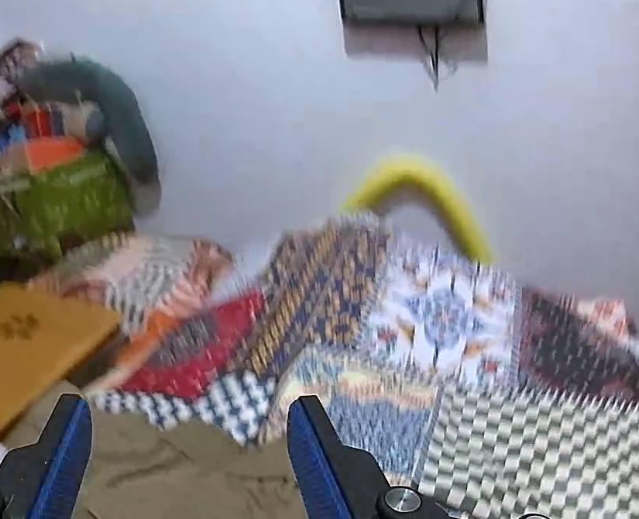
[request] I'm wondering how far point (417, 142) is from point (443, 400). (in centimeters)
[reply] 100.6 centimeters
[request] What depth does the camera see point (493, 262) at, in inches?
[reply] 57.0 inches
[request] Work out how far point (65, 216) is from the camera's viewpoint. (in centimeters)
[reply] 135.2 centimeters
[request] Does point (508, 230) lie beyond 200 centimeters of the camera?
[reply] No
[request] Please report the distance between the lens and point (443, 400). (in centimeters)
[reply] 50.1 centimeters
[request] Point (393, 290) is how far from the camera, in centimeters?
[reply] 64.1 centimeters
